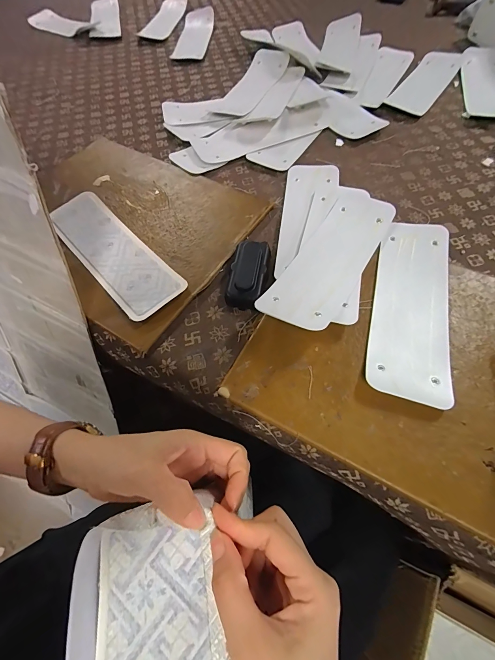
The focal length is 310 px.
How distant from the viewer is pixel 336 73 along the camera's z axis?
0.714 meters

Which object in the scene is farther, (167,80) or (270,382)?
(167,80)

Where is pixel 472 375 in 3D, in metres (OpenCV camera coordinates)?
(0.245, 0.049, 0.333)

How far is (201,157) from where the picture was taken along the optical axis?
22.67 inches

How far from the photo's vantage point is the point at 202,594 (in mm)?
195

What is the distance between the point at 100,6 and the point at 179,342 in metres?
1.228

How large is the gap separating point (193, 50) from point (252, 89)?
27.7cm

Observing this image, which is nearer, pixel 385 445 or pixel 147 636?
pixel 147 636

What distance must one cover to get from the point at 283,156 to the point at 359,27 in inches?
22.19

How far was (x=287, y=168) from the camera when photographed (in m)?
0.549

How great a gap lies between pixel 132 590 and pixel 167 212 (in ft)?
1.526

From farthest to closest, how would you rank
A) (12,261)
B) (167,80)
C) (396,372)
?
(167,80) → (12,261) → (396,372)

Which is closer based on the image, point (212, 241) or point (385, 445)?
point (385, 445)

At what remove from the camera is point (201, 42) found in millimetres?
838

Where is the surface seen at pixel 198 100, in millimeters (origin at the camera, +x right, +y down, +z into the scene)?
(-111, -519, 694)

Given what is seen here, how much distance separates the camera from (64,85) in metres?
0.745

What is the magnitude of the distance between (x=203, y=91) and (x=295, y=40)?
0.356 m

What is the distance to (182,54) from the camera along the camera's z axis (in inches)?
31.40

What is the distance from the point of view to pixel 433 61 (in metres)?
0.717

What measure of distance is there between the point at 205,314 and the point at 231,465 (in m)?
0.211

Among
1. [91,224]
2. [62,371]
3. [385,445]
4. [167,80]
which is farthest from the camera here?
[167,80]

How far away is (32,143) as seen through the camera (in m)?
0.630

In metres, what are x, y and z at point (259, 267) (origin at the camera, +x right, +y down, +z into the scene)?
(0.017, -0.084, 0.414)
